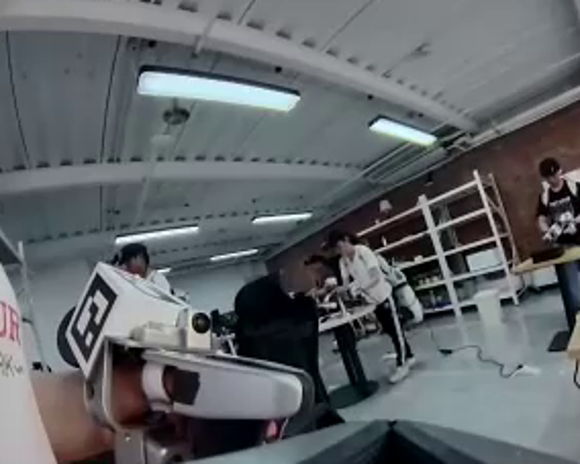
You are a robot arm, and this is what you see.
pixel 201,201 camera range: 16 feet.
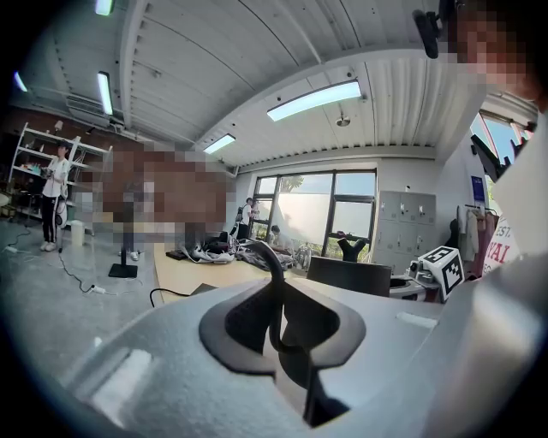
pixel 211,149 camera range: 9 feet.
